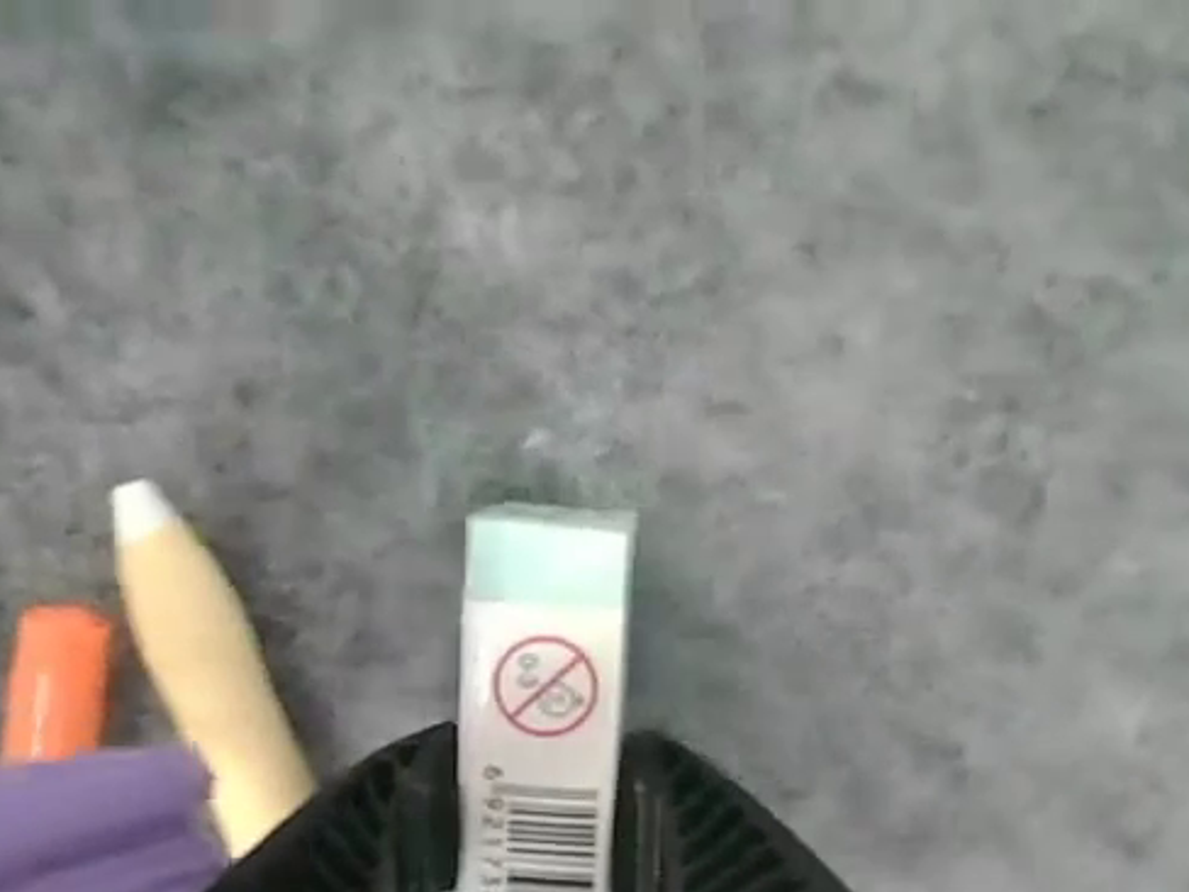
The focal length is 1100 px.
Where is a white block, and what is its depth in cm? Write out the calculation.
Pixel: (546, 612)
Edge pixels: (462, 793), (612, 802)
Size in pixels = sqrt((612 - 462)^2 + (802 - 793)^2) = 150 px
True size: about 1.6 cm
Distance = focal length * true size / size in pixels = 1100 * 1.6 / 150 = 11.7 cm
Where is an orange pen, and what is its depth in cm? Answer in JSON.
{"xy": [54, 681], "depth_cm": 11.7}
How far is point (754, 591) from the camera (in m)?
0.123
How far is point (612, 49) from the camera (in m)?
0.114
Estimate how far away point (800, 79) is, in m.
0.114
